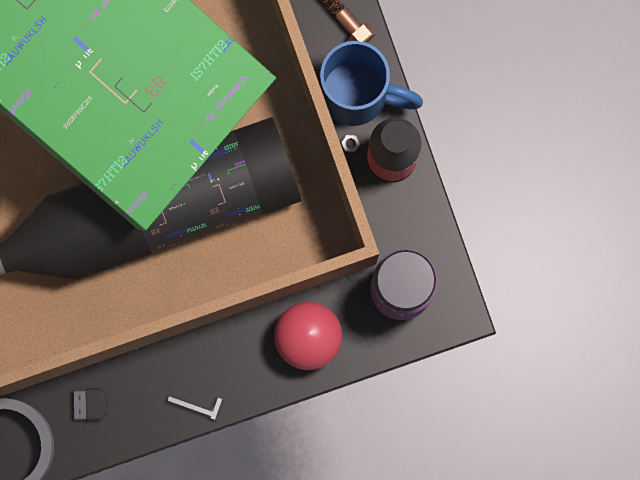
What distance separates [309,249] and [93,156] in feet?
0.882

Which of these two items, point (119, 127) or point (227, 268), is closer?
point (119, 127)

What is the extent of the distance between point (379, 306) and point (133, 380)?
258 millimetres

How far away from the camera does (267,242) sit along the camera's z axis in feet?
8.001

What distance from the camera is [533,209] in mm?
3380

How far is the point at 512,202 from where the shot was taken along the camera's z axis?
3.381 meters

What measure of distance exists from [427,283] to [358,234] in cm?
9.3

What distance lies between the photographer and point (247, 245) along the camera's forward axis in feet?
8.000

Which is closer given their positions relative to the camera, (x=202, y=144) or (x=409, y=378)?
(x=202, y=144)

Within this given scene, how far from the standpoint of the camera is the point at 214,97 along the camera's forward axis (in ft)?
7.563

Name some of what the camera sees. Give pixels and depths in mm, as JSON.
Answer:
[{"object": "plug", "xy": [90, 404], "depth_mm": 2416}, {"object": "bottle", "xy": [199, 209], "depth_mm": 2359}]

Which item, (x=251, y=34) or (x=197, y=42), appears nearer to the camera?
(x=197, y=42)

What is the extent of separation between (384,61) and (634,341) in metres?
1.127

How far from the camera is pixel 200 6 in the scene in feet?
8.073

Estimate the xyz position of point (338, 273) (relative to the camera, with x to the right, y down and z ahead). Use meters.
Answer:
(0.018, 0.033, 2.385)

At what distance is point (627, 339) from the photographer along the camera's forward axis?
11.034 ft

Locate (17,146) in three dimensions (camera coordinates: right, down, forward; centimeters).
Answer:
(-30.2, -9.3, 244.7)

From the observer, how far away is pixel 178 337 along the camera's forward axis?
2.433 meters
